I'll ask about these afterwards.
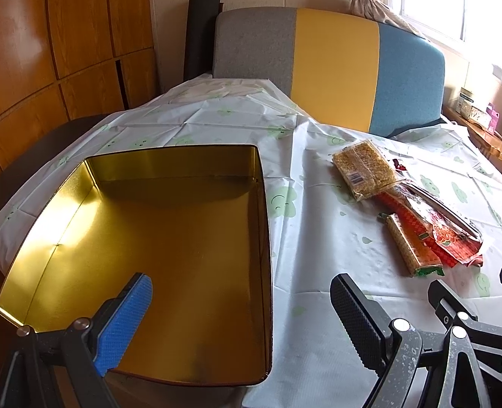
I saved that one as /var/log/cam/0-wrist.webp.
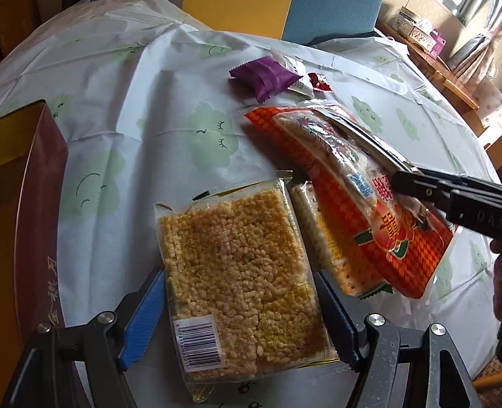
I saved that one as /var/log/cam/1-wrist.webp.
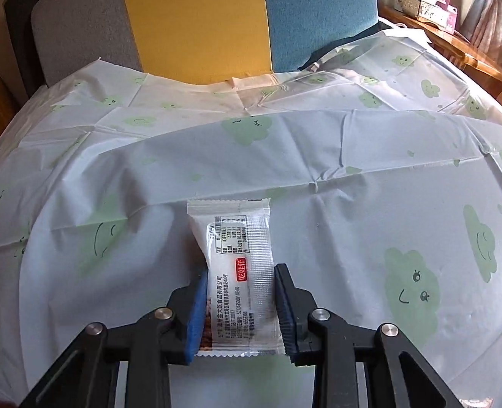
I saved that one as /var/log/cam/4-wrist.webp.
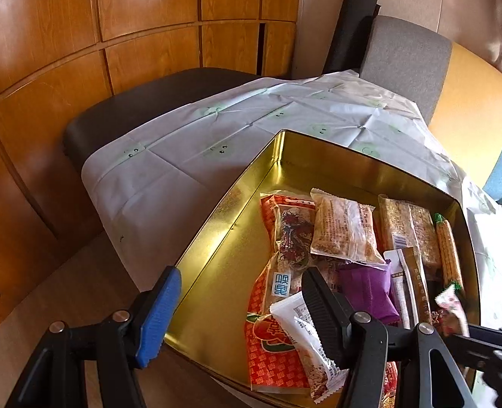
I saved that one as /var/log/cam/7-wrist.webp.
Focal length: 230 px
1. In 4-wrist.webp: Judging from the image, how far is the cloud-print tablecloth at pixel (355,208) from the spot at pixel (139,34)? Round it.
Approx. 69 centimeters.
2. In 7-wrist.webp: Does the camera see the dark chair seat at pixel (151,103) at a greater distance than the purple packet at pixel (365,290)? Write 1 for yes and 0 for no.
1
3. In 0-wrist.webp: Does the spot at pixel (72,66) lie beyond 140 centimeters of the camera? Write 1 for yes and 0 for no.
0
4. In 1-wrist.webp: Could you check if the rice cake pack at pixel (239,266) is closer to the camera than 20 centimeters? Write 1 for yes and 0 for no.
1
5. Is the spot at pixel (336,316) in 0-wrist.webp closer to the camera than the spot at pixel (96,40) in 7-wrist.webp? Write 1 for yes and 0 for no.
1
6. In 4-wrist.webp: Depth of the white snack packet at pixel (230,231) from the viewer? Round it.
Approx. 13 centimeters.
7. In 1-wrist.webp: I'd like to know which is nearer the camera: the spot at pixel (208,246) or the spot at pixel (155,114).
The spot at pixel (208,246).
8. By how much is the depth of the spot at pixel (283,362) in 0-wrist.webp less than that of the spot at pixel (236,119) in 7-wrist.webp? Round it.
26 centimeters.
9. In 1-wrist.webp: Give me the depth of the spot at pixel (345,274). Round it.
Approx. 13 centimeters.
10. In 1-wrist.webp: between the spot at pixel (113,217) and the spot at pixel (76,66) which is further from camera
The spot at pixel (76,66).
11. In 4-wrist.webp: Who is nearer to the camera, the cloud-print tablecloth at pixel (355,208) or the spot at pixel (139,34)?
The cloud-print tablecloth at pixel (355,208).
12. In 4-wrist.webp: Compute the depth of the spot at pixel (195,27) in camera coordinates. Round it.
Approx. 49 centimeters.
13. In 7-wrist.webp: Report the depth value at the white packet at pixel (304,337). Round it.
Approx. 15 centimeters.
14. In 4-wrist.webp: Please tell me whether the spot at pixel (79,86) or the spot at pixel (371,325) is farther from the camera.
The spot at pixel (79,86).
